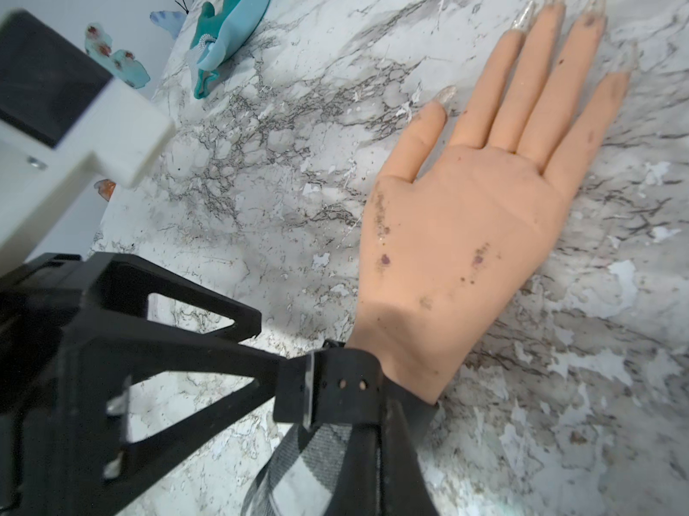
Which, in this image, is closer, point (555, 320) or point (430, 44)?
point (555, 320)

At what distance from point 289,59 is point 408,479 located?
345 millimetres

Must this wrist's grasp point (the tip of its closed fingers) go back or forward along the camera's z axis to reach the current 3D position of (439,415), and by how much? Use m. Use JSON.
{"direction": "forward", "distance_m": 0.043}

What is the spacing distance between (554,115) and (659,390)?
4.18 inches

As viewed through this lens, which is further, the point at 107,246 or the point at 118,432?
the point at 107,246

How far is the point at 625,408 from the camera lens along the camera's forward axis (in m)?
0.100

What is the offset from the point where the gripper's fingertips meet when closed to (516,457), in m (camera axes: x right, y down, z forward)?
(0.063, 0.029, 0.021)

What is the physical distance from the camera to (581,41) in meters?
0.116

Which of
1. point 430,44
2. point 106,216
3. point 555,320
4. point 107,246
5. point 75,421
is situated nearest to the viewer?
point 75,421

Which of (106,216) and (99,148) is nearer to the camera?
(99,148)

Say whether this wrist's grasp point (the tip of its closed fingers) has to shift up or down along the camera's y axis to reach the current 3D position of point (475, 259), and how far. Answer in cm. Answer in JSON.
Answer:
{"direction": "up", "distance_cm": 4.9}

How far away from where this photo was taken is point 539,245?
10.8 cm

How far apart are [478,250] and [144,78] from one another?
0.663 meters

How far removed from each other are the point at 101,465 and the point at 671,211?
22.2 cm

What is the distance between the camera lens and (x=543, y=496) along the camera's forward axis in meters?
0.108

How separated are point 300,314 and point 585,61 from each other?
0.648 feet

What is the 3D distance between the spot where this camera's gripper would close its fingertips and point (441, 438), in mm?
62

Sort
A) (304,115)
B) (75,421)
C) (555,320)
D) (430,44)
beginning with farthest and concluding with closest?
(304,115) > (430,44) > (555,320) > (75,421)

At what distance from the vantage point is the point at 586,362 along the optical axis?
11.0cm

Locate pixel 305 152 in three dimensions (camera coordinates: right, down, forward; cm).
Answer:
(-3.1, -8.4, 25.0)

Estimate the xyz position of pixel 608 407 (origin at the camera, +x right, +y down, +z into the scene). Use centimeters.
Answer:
(10.2, 5.4, 10.3)

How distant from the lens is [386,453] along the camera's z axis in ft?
0.237

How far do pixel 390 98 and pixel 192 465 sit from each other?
297mm

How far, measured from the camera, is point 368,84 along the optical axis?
227 mm

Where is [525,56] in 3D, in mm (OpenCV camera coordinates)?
(84, -86, 125)

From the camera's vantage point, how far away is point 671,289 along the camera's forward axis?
0.328 ft

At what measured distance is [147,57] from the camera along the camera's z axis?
1.784 ft
